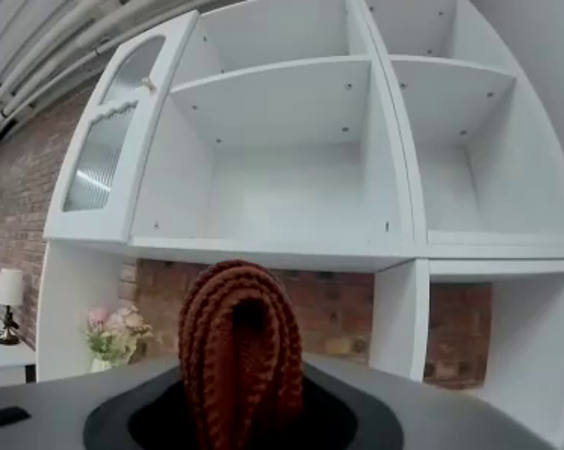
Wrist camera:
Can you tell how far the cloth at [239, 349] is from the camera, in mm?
around 68 millimeters

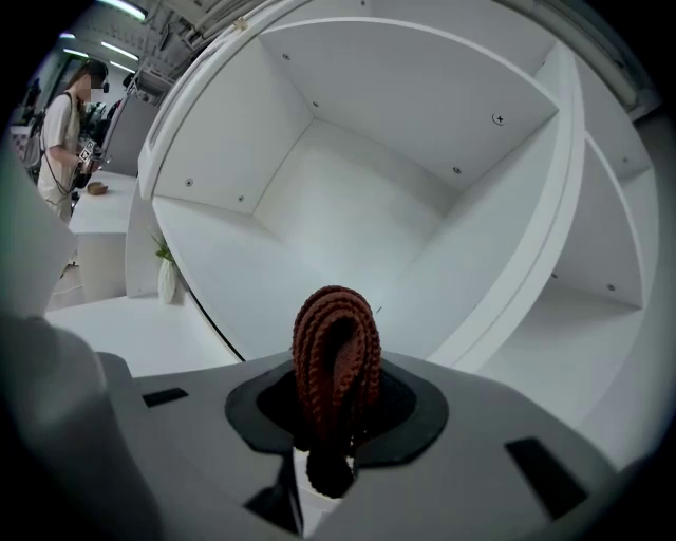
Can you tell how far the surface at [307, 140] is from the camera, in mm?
around 318 millimeters

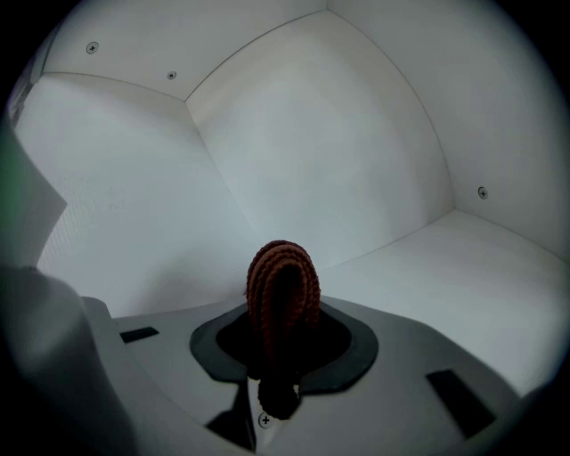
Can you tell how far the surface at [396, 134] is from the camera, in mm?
around 119 millimeters

